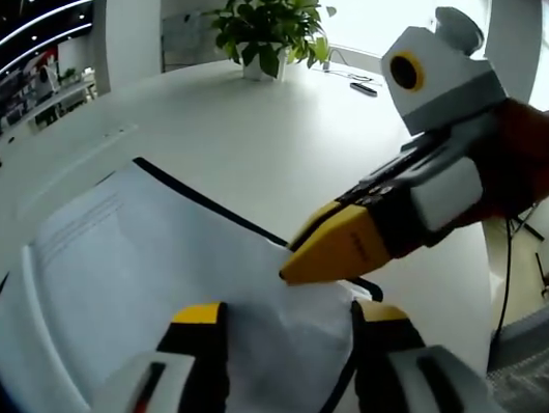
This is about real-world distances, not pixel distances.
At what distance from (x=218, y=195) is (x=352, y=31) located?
225.8cm

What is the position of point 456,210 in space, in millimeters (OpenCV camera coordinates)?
(70, 2, 63)

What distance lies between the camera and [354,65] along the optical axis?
65.78 inches

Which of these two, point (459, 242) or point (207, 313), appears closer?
point (207, 313)

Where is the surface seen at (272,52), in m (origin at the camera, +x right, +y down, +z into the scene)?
(-0.011, -0.405, 0.473)

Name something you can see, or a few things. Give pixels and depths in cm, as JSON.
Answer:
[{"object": "potted plant", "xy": [265, 33], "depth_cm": 45.8}]

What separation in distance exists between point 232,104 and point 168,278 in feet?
1.248

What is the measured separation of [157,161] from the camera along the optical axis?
0.249 metres

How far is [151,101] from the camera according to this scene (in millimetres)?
454

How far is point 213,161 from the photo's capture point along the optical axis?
0.251 metres

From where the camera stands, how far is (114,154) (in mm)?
263

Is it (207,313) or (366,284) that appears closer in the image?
(207,313)

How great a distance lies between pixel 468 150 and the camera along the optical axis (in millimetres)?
61

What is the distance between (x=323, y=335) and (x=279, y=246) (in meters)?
0.071

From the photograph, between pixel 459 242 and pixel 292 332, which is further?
pixel 459 242

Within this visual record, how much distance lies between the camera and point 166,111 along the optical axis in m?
0.385

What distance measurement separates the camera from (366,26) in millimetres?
1404

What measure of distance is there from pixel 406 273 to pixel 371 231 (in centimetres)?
10.9
